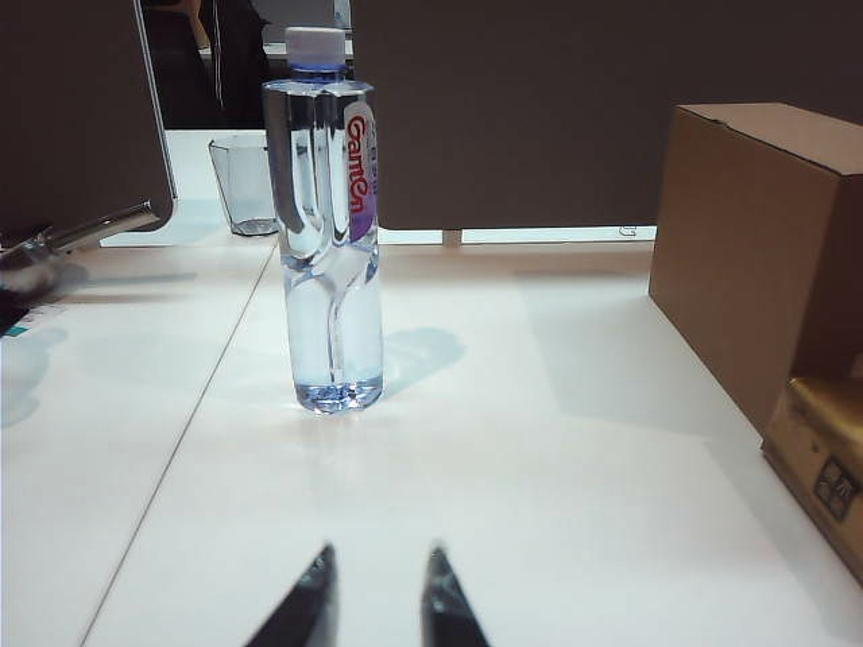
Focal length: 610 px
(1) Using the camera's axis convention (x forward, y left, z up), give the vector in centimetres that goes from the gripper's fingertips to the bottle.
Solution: (24.0, 5.7, 13.6)
